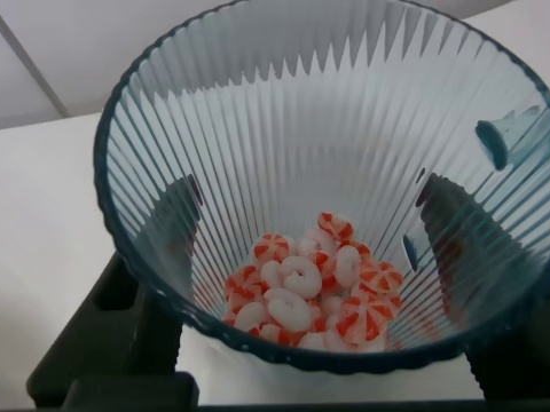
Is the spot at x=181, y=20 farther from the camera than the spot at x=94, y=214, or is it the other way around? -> My answer is the spot at x=181, y=20.
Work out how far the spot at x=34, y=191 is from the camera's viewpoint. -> About 207mm from the camera.
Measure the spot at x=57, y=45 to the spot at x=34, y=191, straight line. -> About 91mm, straight-line.
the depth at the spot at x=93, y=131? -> Estimated at 229mm.
